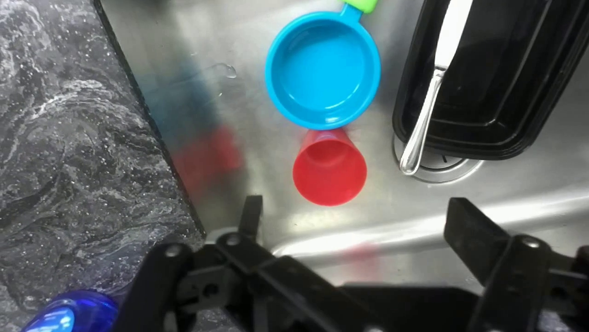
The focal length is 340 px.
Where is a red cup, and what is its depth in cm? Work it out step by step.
Pixel: (329, 173)
Endpoints: (329, 130), (329, 206)
Apparent span = 206 - 130 = 76 px
Actual span ~ 8.5 cm
Depth = focal length * actual span / apparent span = 340 * 8.5 / 76 = 38.0 cm
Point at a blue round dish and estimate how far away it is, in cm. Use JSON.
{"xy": [322, 69], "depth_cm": 37.4}
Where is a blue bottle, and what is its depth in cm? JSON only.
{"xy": [76, 313], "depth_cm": 34.2}
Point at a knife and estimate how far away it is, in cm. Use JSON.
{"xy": [428, 110], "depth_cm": 36.4}
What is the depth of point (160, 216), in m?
0.319
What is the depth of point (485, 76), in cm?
37.5
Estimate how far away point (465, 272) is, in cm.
40.1
